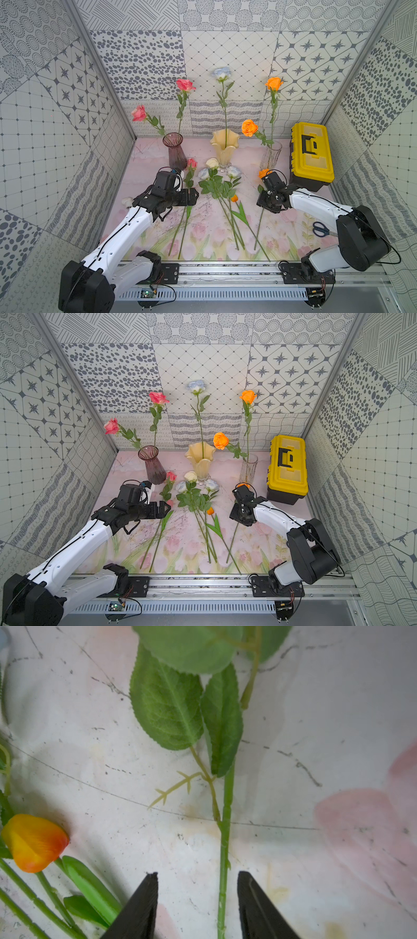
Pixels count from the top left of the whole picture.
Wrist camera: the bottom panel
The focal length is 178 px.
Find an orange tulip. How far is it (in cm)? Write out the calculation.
Location: (34, 841)
Edges: (15, 815), (52, 861)
Span in pixels = sqrt((52 - 15)^2 + (861 - 815)^2) = 59 px
True span: about 4.4 cm
Distance = focal length * true span / span in pixels = 178 * 4.4 / 59 = 13.3 cm
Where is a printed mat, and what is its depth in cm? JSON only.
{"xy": [301, 708], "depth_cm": 9.1}
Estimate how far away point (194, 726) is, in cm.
9.8
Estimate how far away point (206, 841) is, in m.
0.124
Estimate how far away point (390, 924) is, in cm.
10.4
